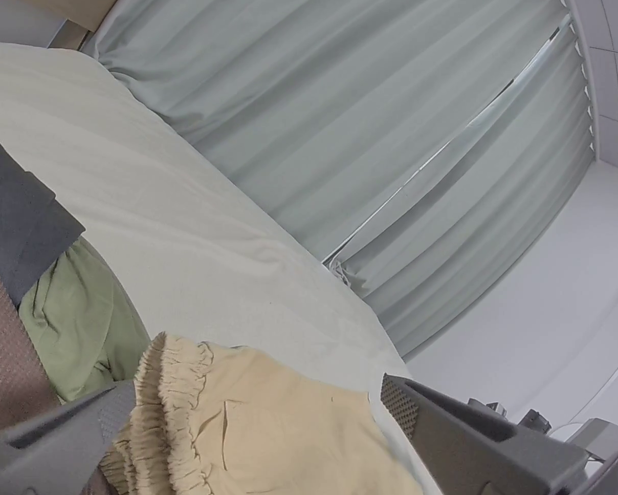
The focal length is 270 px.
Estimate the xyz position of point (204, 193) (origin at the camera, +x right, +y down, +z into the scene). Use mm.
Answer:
(-257, -138, 621)

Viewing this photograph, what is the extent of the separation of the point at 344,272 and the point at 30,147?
4.763 feet

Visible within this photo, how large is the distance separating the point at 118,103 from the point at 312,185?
839 millimetres

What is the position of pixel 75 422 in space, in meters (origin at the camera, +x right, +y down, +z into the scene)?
(-0.058, 0.047, 0.044)

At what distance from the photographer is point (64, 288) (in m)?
0.114

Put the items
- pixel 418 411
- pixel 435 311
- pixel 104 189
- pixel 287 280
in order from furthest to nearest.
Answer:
pixel 435 311 > pixel 287 280 > pixel 104 189 > pixel 418 411

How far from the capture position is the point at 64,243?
13.5cm

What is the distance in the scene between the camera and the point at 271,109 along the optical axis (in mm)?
969

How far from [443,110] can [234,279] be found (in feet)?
4.301

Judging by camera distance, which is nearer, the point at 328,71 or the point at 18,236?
the point at 18,236

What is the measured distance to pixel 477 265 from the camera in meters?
1.803

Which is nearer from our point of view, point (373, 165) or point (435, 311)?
point (373, 165)

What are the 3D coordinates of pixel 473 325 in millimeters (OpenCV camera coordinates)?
(1335, 601, 1959)

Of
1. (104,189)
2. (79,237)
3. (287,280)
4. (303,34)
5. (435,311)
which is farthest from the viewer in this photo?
(435,311)

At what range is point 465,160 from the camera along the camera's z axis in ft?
4.439

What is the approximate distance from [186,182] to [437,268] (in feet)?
5.395

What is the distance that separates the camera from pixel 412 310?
1.818 metres

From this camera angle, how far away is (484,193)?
148.3 centimetres

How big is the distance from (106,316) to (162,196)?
31.9 cm

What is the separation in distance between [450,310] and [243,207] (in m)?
1.823

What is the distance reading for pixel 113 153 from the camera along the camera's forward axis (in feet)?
1.135

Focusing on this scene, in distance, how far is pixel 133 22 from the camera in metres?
0.619

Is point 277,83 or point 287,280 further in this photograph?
point 277,83
